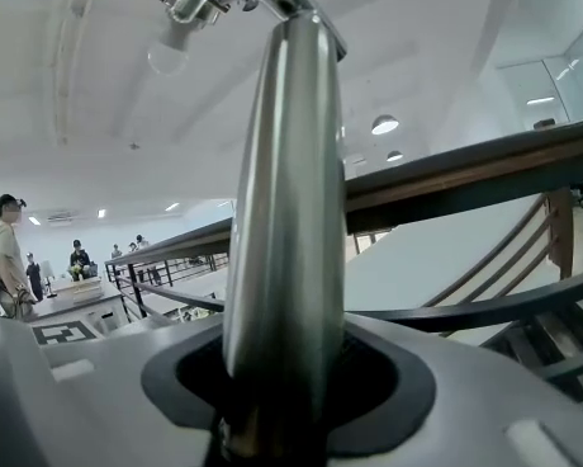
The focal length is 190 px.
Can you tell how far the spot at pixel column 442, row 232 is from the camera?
Approximately 1349 millimetres.
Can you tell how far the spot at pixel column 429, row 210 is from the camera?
Approximately 205 millimetres.
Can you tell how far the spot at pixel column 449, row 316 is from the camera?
Approximately 217 millimetres.
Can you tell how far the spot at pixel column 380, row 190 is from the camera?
Approximately 225 millimetres.
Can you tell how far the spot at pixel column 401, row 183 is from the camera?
Approximately 210 millimetres.
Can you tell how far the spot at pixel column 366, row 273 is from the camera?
Approximately 1686 millimetres.
